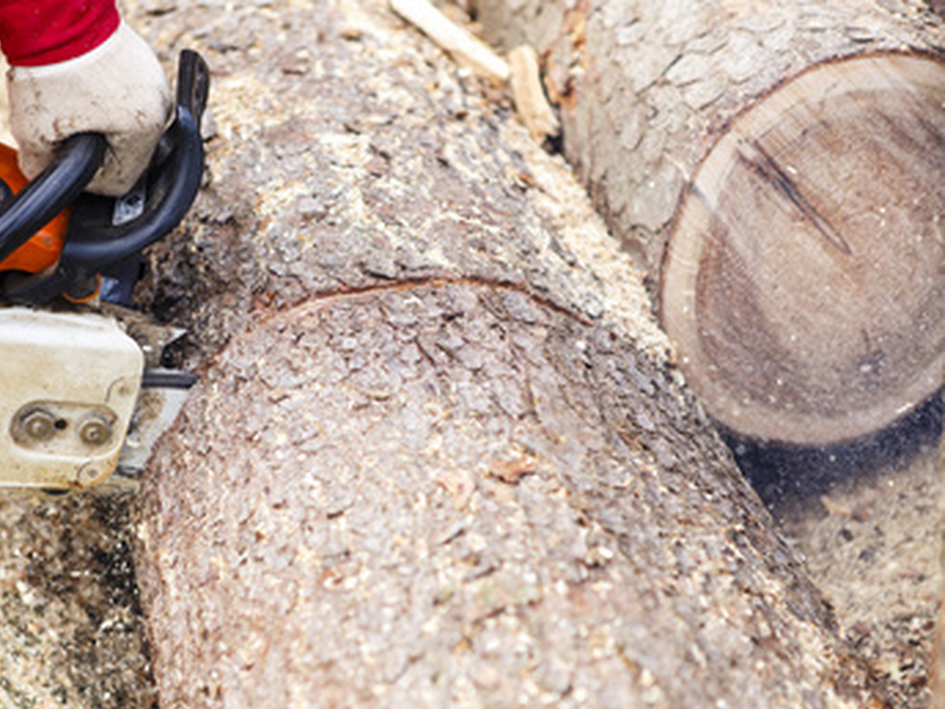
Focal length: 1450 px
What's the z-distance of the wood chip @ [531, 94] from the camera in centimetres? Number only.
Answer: 110.5
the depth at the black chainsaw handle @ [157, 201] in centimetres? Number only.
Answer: 79.7
